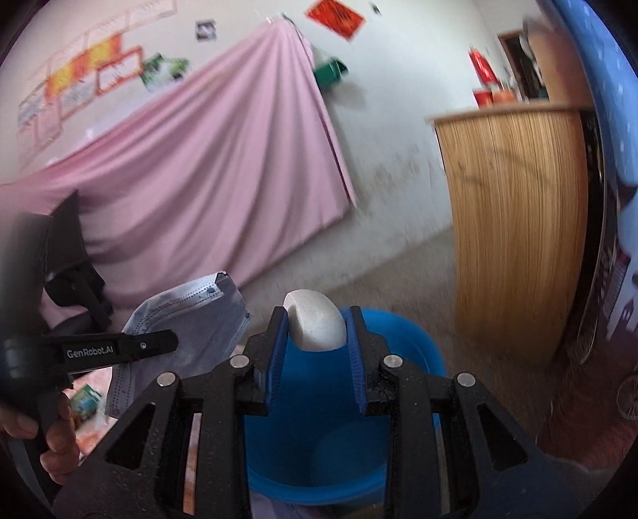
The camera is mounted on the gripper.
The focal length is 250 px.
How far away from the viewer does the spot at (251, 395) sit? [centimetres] Close to 6.6cm.
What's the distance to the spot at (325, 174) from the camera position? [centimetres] Maybe 107.3cm.
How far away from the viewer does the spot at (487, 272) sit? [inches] The depth is 21.2in.
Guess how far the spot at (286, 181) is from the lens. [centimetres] It's 101.1cm away.
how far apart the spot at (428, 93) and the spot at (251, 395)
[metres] They're about 1.839m apart.
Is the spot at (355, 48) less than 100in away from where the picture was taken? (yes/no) Yes.
